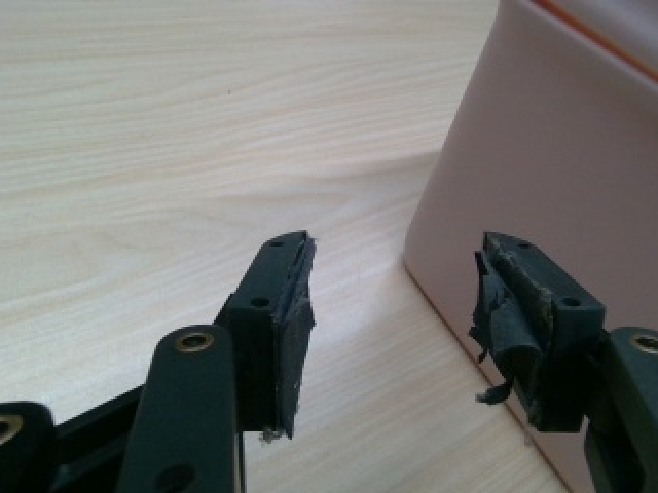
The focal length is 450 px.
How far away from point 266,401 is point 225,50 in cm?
30.3

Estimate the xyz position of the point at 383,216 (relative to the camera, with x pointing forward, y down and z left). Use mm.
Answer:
(239, -16, -30)

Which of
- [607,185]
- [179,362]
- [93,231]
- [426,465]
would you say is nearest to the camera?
[179,362]

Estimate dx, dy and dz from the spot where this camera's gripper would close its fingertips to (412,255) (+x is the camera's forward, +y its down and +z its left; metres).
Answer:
(0.094, -0.002, -0.021)

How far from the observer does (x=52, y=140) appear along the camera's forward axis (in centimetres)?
23.2

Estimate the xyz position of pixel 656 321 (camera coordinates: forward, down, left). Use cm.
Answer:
(11.5, 2.0, -8.9)

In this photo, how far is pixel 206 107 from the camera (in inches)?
10.76

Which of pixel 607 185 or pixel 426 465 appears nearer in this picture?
pixel 607 185

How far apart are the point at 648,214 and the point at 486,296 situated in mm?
56

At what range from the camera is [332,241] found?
8.70 inches

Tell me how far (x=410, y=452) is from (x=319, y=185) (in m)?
0.14

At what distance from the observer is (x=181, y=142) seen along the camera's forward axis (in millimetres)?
249

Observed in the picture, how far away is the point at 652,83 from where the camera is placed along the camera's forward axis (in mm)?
99

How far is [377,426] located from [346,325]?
0.143 ft

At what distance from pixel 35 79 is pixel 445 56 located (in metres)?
0.31

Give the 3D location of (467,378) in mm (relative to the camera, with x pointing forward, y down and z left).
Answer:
(183, 56, -58)

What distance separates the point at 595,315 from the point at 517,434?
0.399 ft

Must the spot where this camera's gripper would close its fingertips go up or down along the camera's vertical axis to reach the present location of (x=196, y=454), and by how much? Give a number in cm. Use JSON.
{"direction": "down", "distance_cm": 1.7}

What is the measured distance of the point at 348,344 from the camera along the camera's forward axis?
18.5cm

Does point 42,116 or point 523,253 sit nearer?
point 523,253

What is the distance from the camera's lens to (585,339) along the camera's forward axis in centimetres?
7.2

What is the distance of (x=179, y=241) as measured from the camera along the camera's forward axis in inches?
8.05

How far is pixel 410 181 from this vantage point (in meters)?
0.26

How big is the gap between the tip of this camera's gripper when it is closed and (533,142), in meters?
0.06

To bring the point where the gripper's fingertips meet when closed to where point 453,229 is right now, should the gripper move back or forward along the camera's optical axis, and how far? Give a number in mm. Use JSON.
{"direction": "forward", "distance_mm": 64}

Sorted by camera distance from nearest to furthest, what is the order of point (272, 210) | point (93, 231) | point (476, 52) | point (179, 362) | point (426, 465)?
point (179, 362)
point (426, 465)
point (93, 231)
point (272, 210)
point (476, 52)

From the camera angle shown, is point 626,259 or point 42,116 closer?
point 626,259
